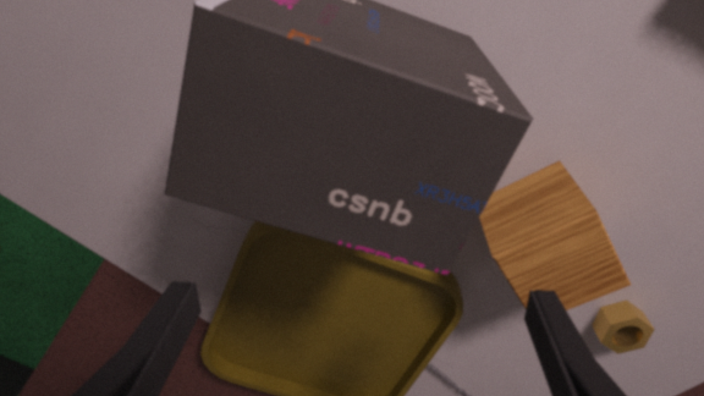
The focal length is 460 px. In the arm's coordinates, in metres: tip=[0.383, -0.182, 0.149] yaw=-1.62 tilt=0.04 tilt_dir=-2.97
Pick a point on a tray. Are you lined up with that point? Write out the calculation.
Tray: pixel (328, 323)
Where the gripper would land: (369, 163)
Error right in the image ~ -0.025 m
Error up in the image ~ -0.105 m
Image right, in the arm's axes = (cos(yaw), sin(yaw)) = (cos(-1.62), sin(-1.62)) = (-0.049, -0.999)
Image up, in the arm's axes = (-sin(yaw), cos(yaw)) = (0.999, -0.049)
Move = error right * image right + error up * image up = -0.025 * (-0.049, -0.999) + (-0.105) * (0.999, -0.049) = (-0.104, 0.030) m
New position = tip + move = (0.383, -0.182) + (-0.104, 0.030) = (0.279, -0.152) m
Length of the move = sqrt((-0.104)**2 + 0.030**2) = 0.108 m
Lined up (within 0.02 m)? 0.108 >= 0.02, so no
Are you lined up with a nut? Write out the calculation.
Nut: pixel (626, 335)
Where the gripper would land: (369, 163)
Error right in the image ~ 0.151 m
Error up in the image ~ -0.109 m
Image right, in the arm's axes = (cos(yaw), sin(yaw)) = (cos(-1.62), sin(-1.62)) = (-0.049, -0.999)
Image up, in the arm's axes = (-sin(yaw), cos(yaw)) = (0.999, -0.049)
Move = error right * image right + error up * image up = 0.151 * (-0.049, -0.999) + (-0.109) * (0.999, -0.049) = (-0.116, -0.146) m
New position = tip + move = (0.383, -0.182) + (-0.116, -0.146) = (0.267, -0.328) m
Length of the move = sqrt((-0.116)**2 + (-0.146)**2) = 0.186 m
Lined up (within 0.02 m)? 0.186 >= 0.02, so no
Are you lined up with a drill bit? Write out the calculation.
Drill bit: pixel (455, 386)
Where the gripper would land: (369, 163)
Error right in the image ~ 0.055 m
Error up in the image ~ -0.160 m
Image right, in the arm's axes = (cos(yaw), sin(yaw)) = (cos(-1.62), sin(-1.62)) = (-0.049, -0.999)
Image up, in the arm's axes = (-sin(yaw), cos(yaw)) = (0.999, -0.049)
Move = error right * image right + error up * image up = 0.055 * (-0.049, -0.999) + (-0.160) * (0.999, -0.049) = (-0.163, -0.047) m
New position = tip + move = (0.383, -0.182) + (-0.163, -0.047) = (0.220, -0.229) m
Length of the move = sqrt((-0.163)**2 + (-0.047)**2) = 0.170 m
Lined up (within 0.02 m)? 0.170 >= 0.02, so no
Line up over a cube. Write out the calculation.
Cube: pixel (551, 238)
Where the gripper would land: (369, 163)
Error right in the image ~ 0.077 m
Error up in the image ~ -0.010 m
Image right, in the arm's axes = (cos(yaw), sin(yaw)) = (cos(-1.62), sin(-1.62)) = (-0.049, -0.999)
Image up, in the arm's axes = (-sin(yaw), cos(yaw)) = (0.999, -0.049)
Move = error right * image right + error up * image up = 0.077 * (-0.049, -0.999) + (-0.010) * (0.999, -0.049) = (-0.014, -0.076) m
New position = tip + move = (0.383, -0.182) + (-0.014, -0.076) = (0.369, -0.258) m
Length of the move = sqrt((-0.014)**2 + (-0.076)**2) = 0.077 m
Lined up before the move (within 0.02 m)? 0.077 >= 0.02, so no
